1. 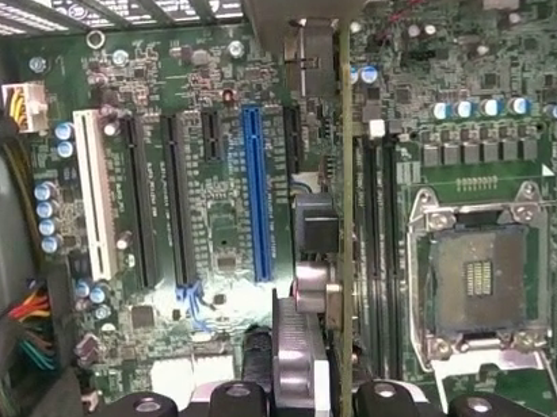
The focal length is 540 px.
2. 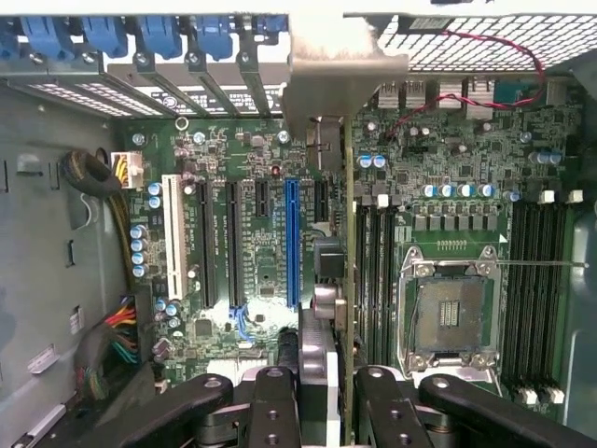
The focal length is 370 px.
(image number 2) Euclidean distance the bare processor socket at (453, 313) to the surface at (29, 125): 28.4 centimetres
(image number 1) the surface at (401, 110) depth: 27.3 centimetres
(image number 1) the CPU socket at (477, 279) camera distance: 29.0 centimetres
